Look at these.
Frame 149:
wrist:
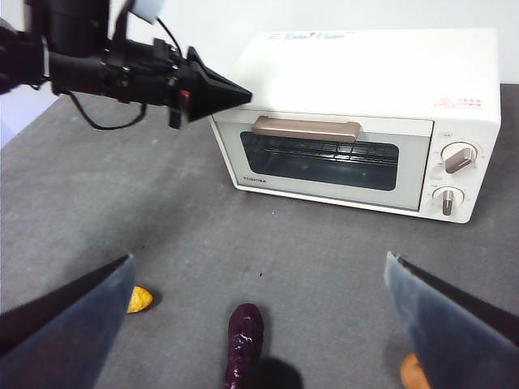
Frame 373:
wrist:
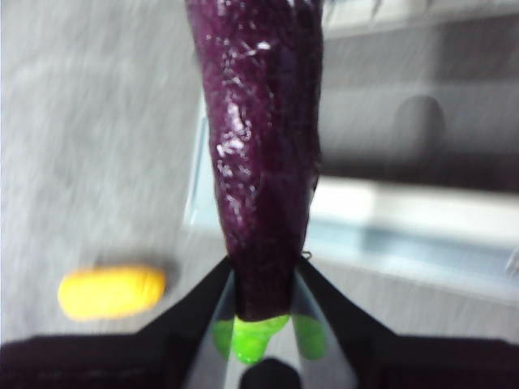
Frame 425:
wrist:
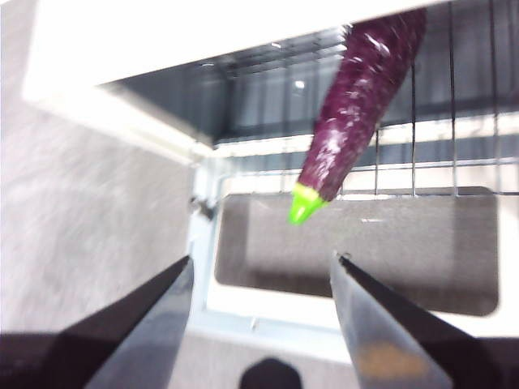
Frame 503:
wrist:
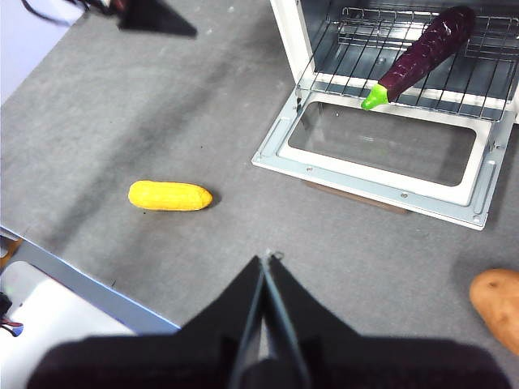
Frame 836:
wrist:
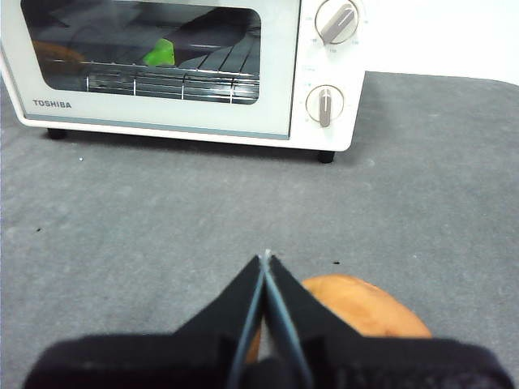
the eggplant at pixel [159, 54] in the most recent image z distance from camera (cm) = 35
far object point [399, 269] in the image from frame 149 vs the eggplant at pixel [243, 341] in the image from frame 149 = eggplant at pixel [243, 341] in the image from frame 149
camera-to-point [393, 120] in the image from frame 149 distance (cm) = 42
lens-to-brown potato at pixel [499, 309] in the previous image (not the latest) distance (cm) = 34
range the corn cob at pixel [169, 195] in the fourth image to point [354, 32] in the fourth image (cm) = 38
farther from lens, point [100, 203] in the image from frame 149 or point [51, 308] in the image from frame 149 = point [100, 203] in the image from frame 149
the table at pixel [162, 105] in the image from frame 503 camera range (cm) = 68
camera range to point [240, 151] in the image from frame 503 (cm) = 58
